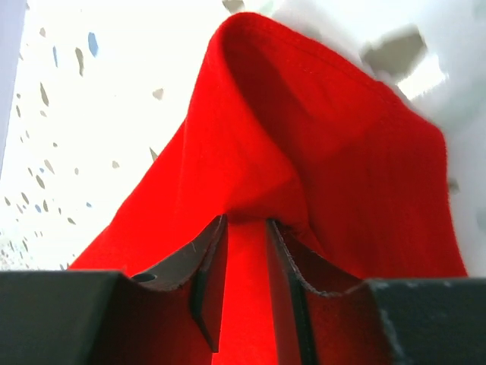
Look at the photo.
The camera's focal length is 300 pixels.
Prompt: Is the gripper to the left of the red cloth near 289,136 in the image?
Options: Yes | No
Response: Yes

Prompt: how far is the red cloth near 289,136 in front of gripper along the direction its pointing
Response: 0.6 inches

